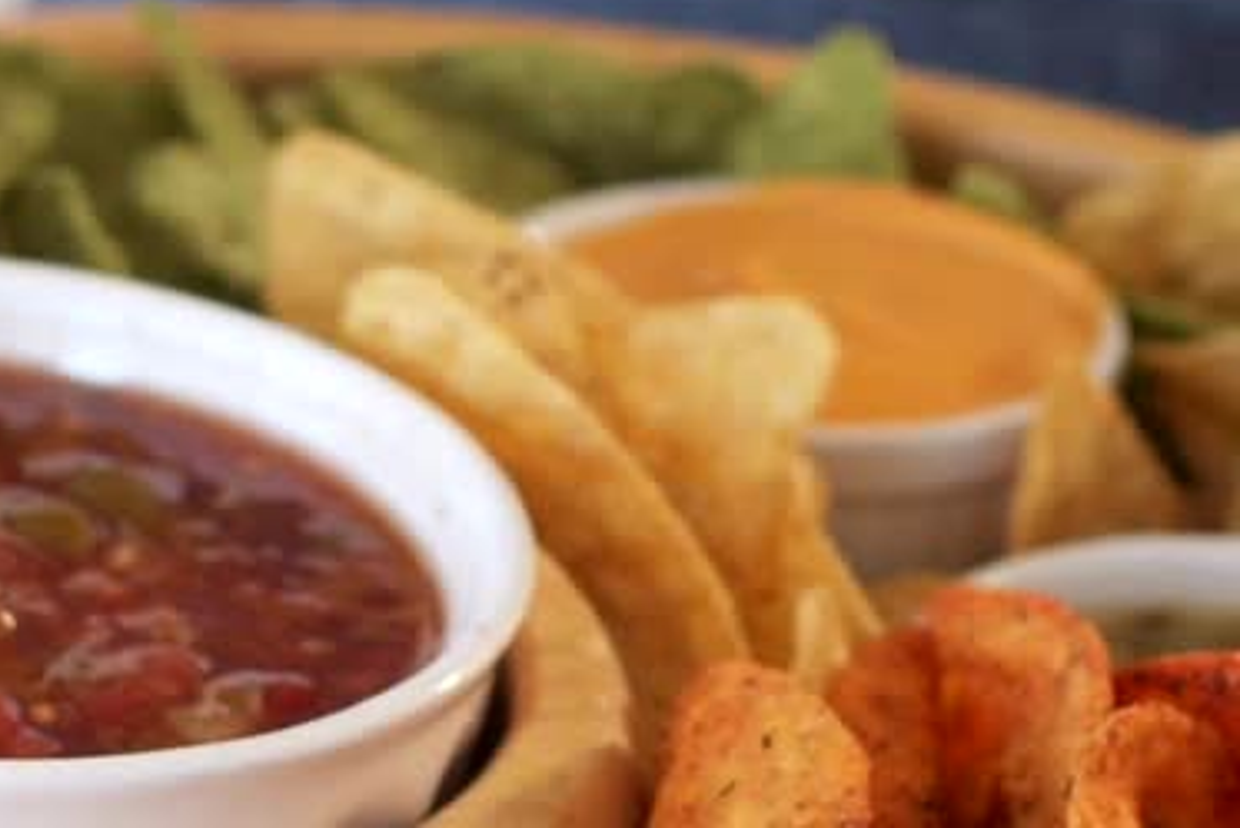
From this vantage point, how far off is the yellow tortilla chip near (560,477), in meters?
about 0.628 meters
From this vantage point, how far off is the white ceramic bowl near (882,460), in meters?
about 0.699 meters
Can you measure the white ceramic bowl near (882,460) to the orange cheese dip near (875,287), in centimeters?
about 4.5 centimeters
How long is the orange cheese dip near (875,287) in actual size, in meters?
about 0.073 meters
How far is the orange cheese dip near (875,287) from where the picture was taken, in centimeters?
about 73.8 centimeters
